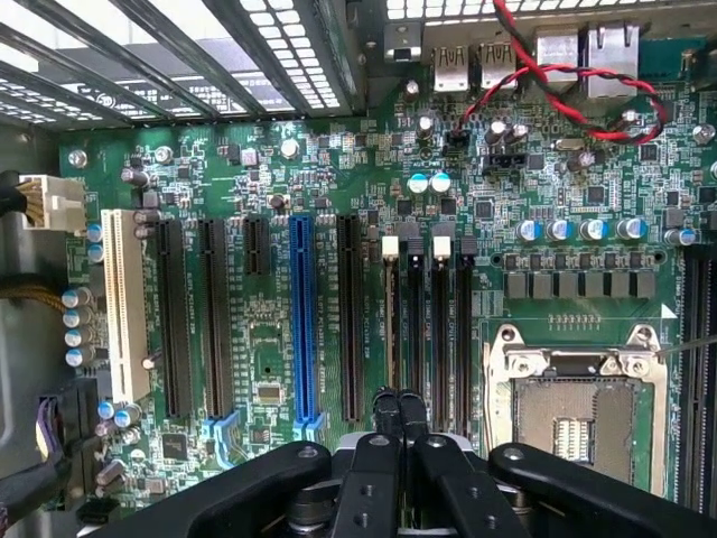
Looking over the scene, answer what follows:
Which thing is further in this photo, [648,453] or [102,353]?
[102,353]

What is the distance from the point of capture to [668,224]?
0.18 m

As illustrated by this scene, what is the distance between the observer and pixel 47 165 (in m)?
0.20

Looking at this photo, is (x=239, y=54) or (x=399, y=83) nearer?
(x=239, y=54)

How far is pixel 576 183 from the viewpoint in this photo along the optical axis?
0.18 meters

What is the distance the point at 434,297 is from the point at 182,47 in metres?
0.13

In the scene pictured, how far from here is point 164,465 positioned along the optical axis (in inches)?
8.32

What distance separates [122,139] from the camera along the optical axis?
0.20 m

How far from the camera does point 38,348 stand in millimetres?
197

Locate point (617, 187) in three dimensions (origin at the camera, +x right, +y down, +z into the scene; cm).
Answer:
(10.8, -3.6, 18.2)

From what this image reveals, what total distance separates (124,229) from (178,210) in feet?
0.08

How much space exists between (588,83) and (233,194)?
147mm

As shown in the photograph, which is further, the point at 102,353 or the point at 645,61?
the point at 102,353

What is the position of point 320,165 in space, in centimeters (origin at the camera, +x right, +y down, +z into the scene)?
(-1.6, -4.8, 19.3)

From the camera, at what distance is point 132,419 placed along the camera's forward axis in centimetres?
20.5

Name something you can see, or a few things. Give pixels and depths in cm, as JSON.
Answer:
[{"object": "motherboard", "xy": [279, 181], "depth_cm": 19.6}]

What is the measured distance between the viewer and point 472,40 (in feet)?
0.53
